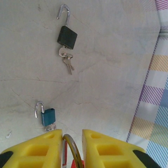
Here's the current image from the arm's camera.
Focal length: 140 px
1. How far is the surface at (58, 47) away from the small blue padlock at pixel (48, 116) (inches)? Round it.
Measured point to point, the surface at (58, 47) and the small blue padlock at pixel (48, 116) are 5 inches apart.
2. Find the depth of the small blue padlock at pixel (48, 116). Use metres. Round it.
The small blue padlock at pixel (48, 116) sits 0.23 metres from the camera.
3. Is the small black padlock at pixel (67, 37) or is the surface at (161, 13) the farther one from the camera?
Of the small black padlock at pixel (67, 37) and the surface at (161, 13), the one farther from the camera is the surface at (161, 13).
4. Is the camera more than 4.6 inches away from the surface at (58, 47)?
yes
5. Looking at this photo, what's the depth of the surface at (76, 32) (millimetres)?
Along the camera's viewing axis, the surface at (76, 32) is 256 millimetres out.
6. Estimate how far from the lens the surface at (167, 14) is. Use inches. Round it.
The distance between the lens and the surface at (167, 14) is 26 inches.
